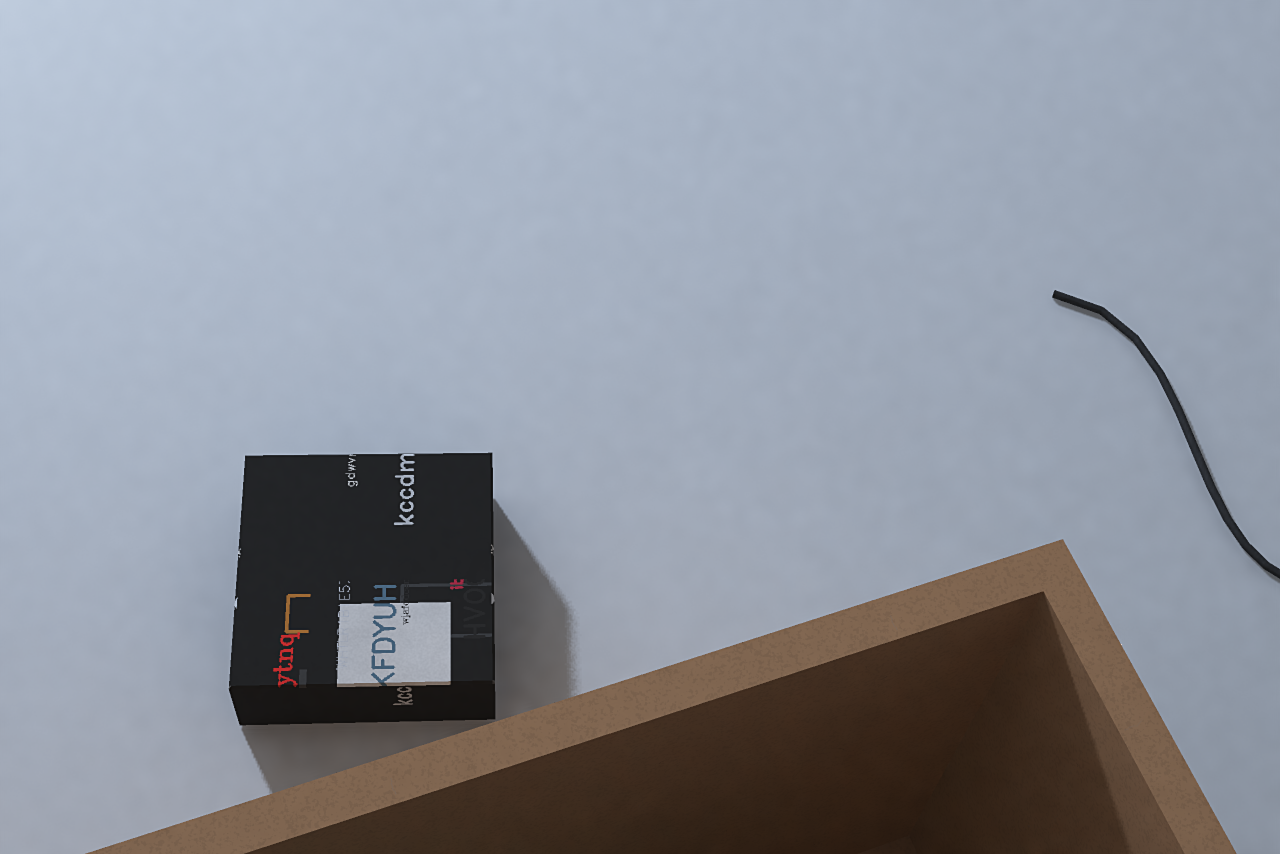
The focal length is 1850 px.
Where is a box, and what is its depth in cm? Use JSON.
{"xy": [365, 589], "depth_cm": 57.5}
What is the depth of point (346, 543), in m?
0.583
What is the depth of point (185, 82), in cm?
71.7
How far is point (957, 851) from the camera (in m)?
0.534
